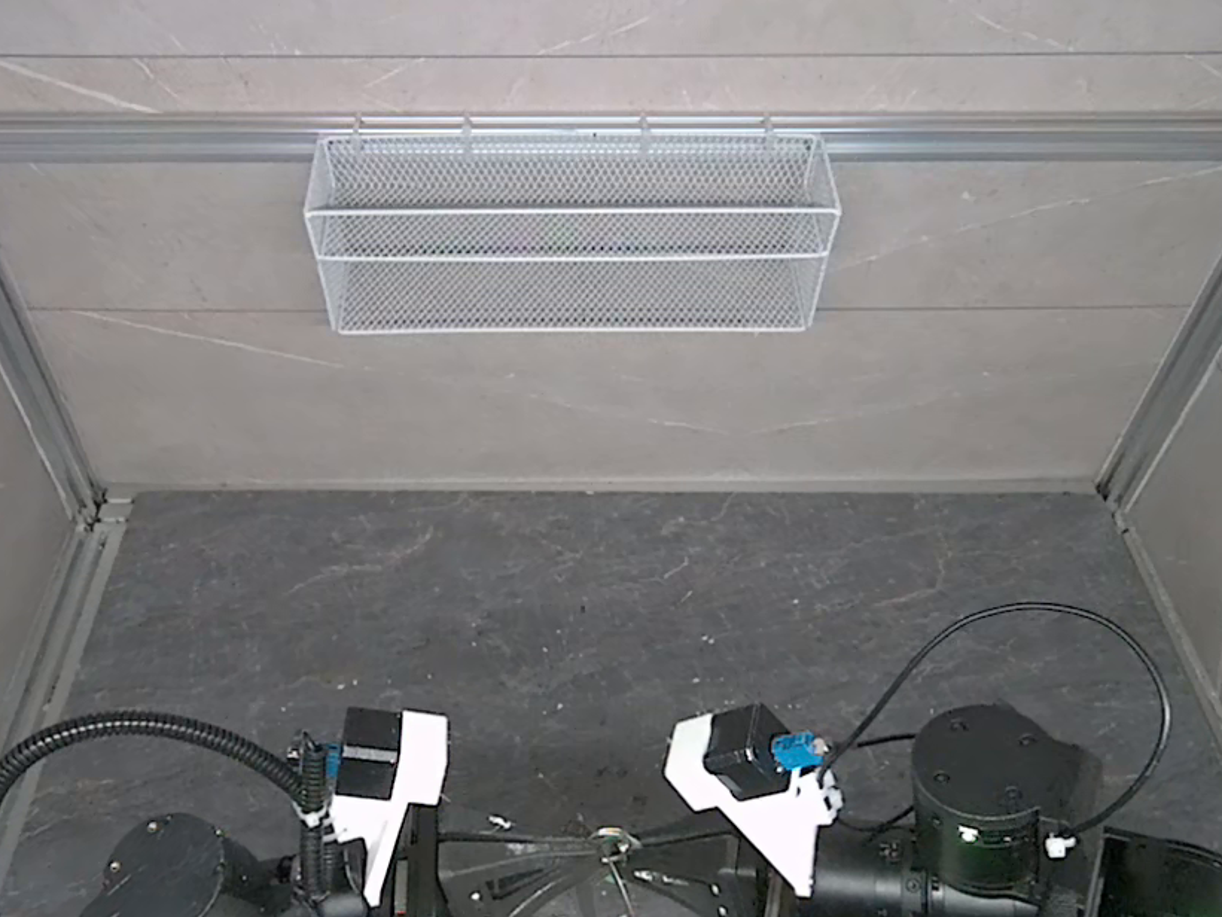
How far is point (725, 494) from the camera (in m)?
1.228
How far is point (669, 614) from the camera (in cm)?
112.3
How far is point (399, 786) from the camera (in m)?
0.473
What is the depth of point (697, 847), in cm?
52.2
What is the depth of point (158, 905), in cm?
46.3
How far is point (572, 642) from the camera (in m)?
1.102
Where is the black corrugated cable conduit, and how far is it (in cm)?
(110, 724), 42.8 cm
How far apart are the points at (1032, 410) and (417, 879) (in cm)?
95.5
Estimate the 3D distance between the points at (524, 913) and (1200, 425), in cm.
99.3
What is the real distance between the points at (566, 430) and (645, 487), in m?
0.115
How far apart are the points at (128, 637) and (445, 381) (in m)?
0.421
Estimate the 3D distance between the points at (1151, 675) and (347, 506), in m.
0.857
